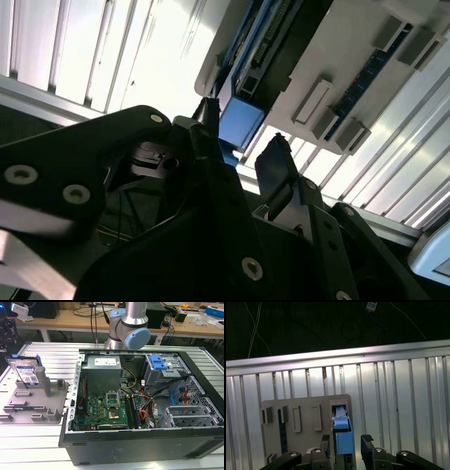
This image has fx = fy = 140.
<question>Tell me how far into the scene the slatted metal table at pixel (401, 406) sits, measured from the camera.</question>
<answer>Roughly 32.4 cm</answer>
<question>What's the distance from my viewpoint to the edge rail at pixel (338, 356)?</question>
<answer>Roughly 32.5 cm</answer>
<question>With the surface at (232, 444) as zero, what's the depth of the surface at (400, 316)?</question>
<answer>Roughly 80.3 cm</answer>
